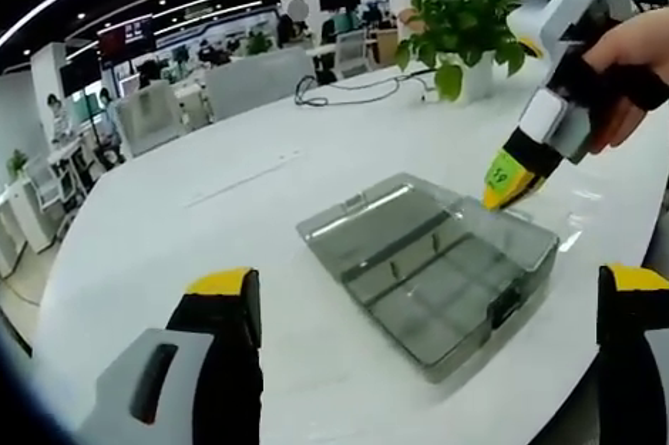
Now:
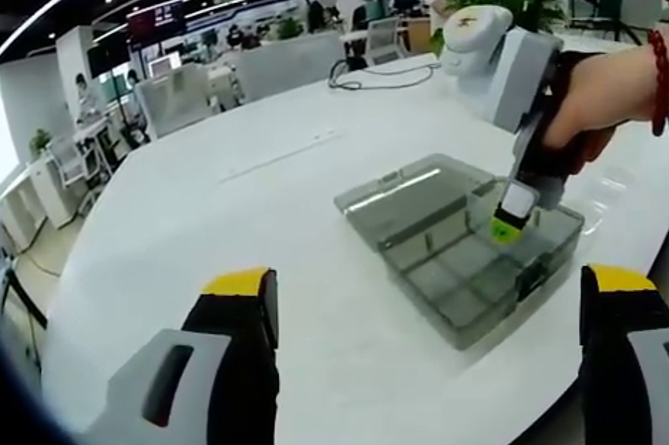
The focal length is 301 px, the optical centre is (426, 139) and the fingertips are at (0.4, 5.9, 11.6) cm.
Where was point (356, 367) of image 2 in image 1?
[326, 404]
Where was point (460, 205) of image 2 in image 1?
[428, 228]
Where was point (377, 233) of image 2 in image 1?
[341, 263]
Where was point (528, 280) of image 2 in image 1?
[501, 309]
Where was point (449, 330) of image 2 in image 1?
[418, 367]
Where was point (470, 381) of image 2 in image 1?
[443, 418]
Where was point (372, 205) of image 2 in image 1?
[336, 231]
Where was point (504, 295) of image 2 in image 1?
[479, 323]
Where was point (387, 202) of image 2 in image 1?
[352, 227]
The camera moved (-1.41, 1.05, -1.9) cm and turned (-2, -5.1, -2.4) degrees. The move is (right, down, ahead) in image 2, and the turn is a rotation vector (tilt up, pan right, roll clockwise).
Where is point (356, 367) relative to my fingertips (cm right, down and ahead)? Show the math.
In image 1: (326, 404)
Lens distortion: too large to triangulate
Estimated depth ~ 18.2 cm
Right of the camera ~ -5.5 cm
Down from the camera ~ 18.1 cm
Offset = (right, down, depth) - fingertips = (-5.5, 18.1, 18.2) - (0.4, 5.9, 11.6) = (-5.9, 12.2, 6.6) cm
Would the fingertips close on that exact spot? no
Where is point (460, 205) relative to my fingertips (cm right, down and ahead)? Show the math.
In image 1: (428, 228)
Lens distortion: too large to triangulate
Estimated depth ~ 30.7 cm
Right of the camera ~ 3.6 cm
Down from the camera ~ 6.9 cm
Offset = (right, down, depth) - fingertips = (3.6, 6.9, 30.7) - (0.4, 5.9, 11.6) = (3.2, 1.0, 19.1) cm
Would the fingertips close on that exact spot? no
